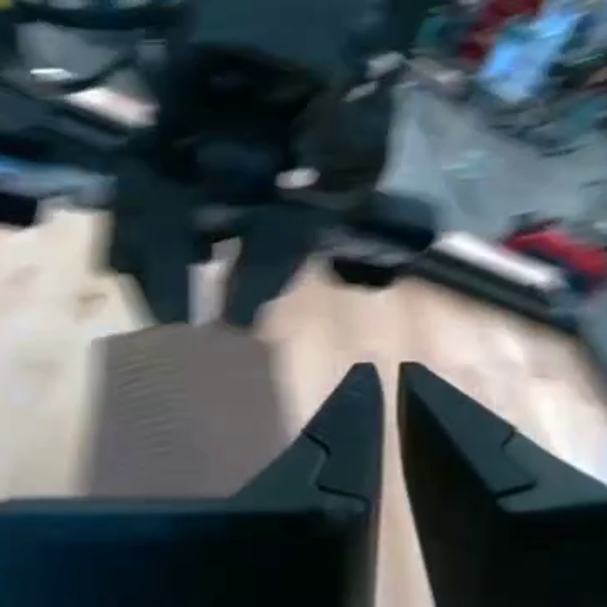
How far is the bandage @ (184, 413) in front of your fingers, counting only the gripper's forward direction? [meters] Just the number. 0.04
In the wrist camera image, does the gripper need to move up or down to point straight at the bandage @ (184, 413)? down
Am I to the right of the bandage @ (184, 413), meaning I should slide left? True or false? True.
